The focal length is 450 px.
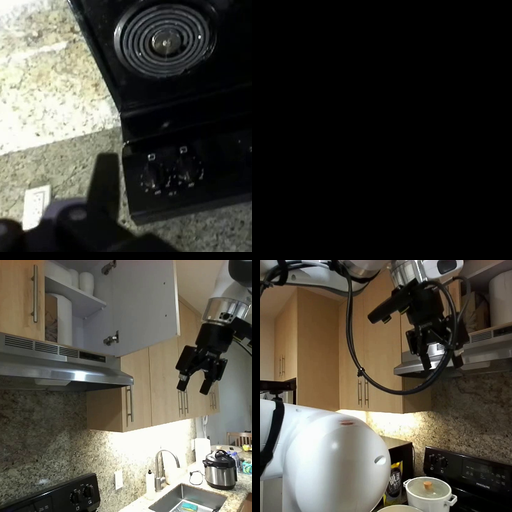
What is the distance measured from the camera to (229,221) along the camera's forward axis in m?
0.90

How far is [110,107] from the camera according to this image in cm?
113.8

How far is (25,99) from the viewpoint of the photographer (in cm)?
110.6

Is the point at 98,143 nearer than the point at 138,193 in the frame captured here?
No

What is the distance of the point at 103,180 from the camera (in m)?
0.14

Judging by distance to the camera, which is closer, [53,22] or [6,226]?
[6,226]

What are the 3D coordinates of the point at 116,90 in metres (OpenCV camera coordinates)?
(-0.021, -0.082, 1.043)

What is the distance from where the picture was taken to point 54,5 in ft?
3.05

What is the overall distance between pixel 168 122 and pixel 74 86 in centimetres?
24.0

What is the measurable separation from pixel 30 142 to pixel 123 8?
48.4cm

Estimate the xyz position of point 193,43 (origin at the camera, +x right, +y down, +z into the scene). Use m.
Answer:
(0.144, -0.177, 0.964)

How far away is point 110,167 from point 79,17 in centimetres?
79.2

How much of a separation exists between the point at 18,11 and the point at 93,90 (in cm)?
25.8

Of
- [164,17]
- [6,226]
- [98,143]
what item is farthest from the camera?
[98,143]

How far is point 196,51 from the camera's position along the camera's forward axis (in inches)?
38.48

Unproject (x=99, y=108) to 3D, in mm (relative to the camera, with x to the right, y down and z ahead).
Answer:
(-64, -43, 1139)

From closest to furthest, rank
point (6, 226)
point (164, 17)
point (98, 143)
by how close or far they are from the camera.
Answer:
point (6, 226), point (164, 17), point (98, 143)

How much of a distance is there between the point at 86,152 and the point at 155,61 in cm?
31.6

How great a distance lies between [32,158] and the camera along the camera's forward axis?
3.943 ft

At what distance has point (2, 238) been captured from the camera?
106mm

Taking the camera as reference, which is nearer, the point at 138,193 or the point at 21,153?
the point at 138,193

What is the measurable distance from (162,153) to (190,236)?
0.617 feet

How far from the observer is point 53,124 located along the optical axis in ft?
3.84
